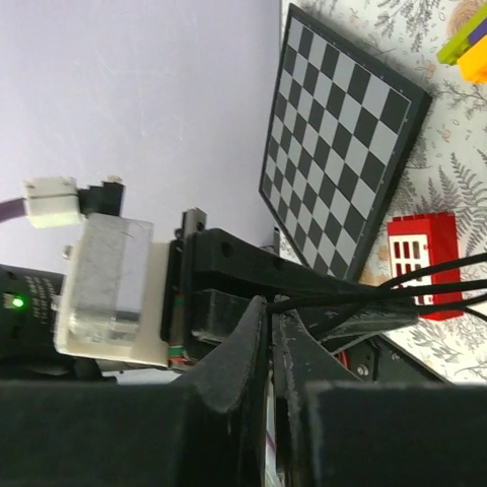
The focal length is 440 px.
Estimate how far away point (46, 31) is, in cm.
63.9
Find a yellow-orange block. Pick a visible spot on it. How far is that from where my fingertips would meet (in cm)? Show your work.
Where the fingertips would meet: pixel (271, 302), depth ≈ 14.9 cm
Yellow-orange block: pixel (477, 63), depth ≈ 33.3 cm
Ahead = object depth − fingertip depth = 33.3 − 14.9 = 18.4 cm
Right of the fingertips ≈ 15.6 cm
Down from the fingertips ≈ -16.0 cm
Distance = √(ahead² + right² + down²) = √(18.4² + 15.6² + (-16.0)²) = 28.9 cm
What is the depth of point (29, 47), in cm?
63.6
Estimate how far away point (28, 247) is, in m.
0.717
